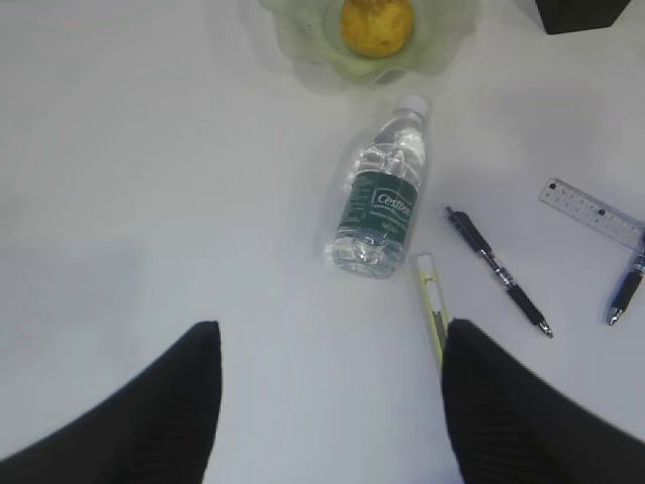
What distance separates the point at (520, 462) from the camera in centimeters? Answer: 7.8 cm
Taking depth into account, what's the distance between the point at (98, 376) and the plate at pixel (303, 36) in centimeters? Don't guess: give 'N/A' if it isn't shown. Answer: 38.8 cm
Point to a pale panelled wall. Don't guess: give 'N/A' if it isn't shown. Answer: N/A
How much distance separates the camera from the point at (179, 228) in centimeters? Answer: 48.5 cm
what is distance of the bottle to the camera
[centimeters]
Don't guess: give 'N/A' if it isn't shown. Answer: 42.9 cm
